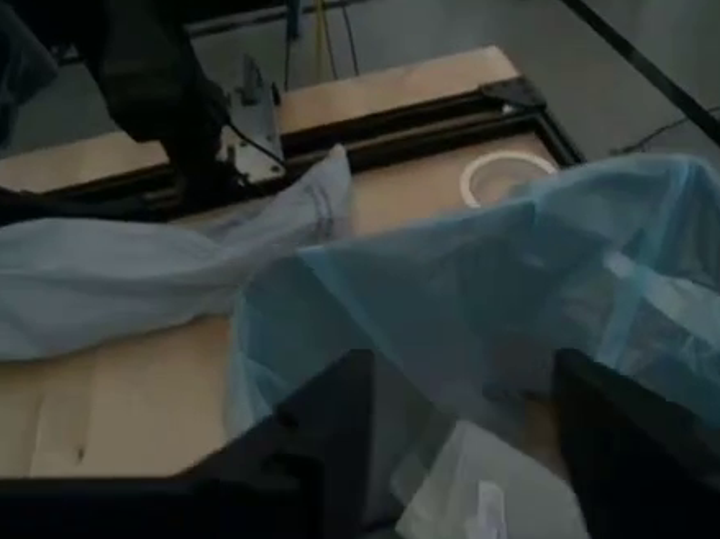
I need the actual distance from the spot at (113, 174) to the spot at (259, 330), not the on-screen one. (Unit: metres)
0.507 m
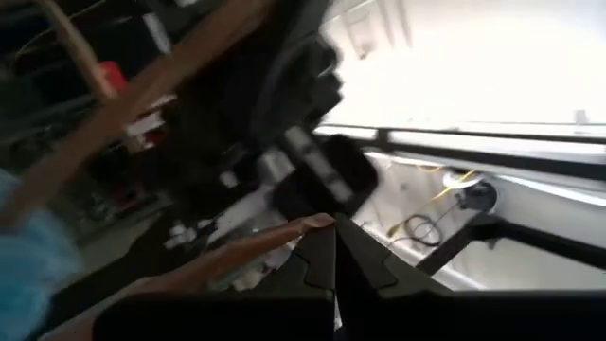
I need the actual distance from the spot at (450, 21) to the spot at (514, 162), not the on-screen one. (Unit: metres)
1.322 m
